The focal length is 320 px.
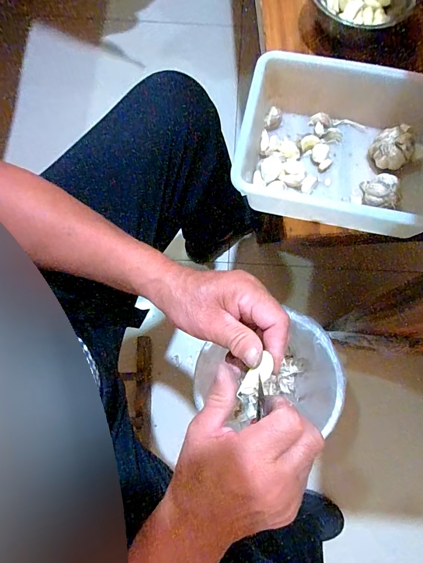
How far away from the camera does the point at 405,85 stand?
1.338 feet

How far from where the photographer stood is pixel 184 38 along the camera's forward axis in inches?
44.74

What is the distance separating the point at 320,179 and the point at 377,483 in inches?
26.83

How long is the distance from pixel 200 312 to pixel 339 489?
27.75 inches

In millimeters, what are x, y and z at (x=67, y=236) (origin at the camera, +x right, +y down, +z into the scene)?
(-127, -39, 304)

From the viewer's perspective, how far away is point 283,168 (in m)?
0.45

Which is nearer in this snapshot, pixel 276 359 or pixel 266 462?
pixel 266 462

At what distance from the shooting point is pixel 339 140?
46.1 centimetres

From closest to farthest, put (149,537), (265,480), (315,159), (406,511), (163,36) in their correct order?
(265,480), (149,537), (315,159), (406,511), (163,36)

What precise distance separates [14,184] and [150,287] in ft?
0.52

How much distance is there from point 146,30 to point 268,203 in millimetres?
1054

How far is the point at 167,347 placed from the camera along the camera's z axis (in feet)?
2.60

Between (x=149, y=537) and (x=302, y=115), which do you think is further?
(x=302, y=115)

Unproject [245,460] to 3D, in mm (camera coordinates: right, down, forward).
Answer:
(23, 119, 206)

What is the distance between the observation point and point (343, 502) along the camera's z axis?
0.68 metres

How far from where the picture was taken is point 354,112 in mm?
458

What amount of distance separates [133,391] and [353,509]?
561mm

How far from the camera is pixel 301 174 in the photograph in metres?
0.44

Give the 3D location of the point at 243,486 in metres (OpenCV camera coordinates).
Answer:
(0.021, 0.135, 0.204)

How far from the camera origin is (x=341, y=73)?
41.9cm

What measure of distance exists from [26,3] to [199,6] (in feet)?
1.73

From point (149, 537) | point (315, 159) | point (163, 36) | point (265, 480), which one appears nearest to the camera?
point (265, 480)

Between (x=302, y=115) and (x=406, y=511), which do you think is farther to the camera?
(x=406, y=511)
